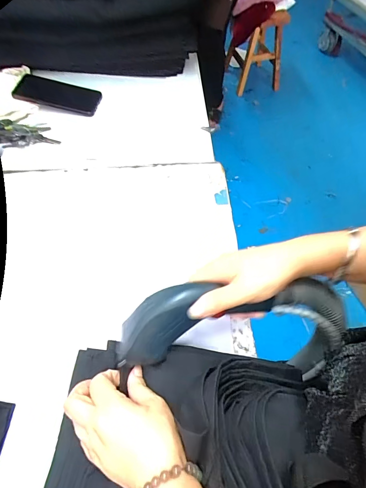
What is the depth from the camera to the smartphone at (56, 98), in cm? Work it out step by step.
Opposite edges: (16, 84), (98, 105)
True size across the view: about 17.3 cm
Size in pixels = sqrt((98 - 16)^2 + (105 - 84)^2) = 85 px
Focal length: about 310 px
Distance from the camera = focal length * true size / size in pixels = 310 * 17.3 / 85 = 63.1 cm
